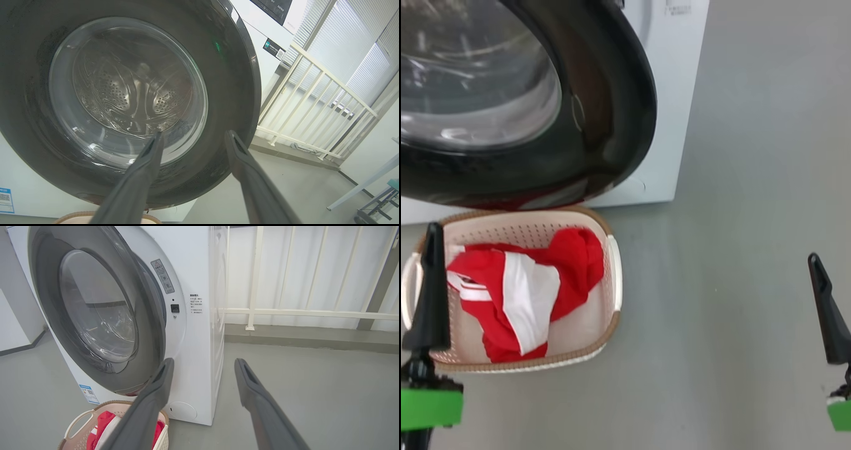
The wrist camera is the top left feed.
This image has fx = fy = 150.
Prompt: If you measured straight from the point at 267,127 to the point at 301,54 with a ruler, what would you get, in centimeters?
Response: 75.9

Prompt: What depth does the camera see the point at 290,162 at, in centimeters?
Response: 164.5

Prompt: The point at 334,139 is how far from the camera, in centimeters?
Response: 187.4

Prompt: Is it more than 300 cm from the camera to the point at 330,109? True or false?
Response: false

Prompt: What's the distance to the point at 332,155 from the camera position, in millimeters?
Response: 1976

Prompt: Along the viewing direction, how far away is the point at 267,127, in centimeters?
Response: 161.7

